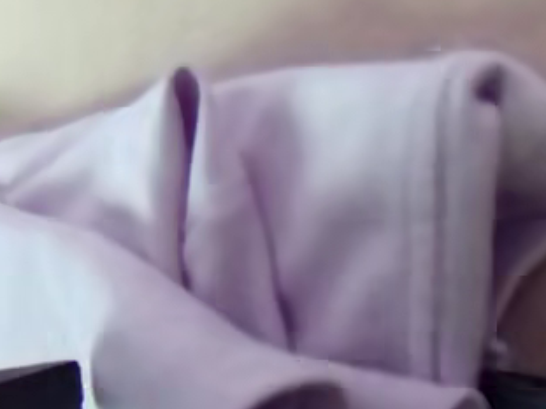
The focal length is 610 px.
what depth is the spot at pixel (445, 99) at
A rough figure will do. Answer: 8 centimeters
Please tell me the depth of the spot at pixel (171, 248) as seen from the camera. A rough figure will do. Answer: 11 centimeters
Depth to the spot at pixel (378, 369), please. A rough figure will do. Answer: 9 centimeters
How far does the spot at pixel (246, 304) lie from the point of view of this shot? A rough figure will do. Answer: 10 centimeters
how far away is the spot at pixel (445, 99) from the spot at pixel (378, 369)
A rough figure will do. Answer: 4 centimeters
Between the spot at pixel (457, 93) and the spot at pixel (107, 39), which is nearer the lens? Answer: The spot at pixel (457, 93)
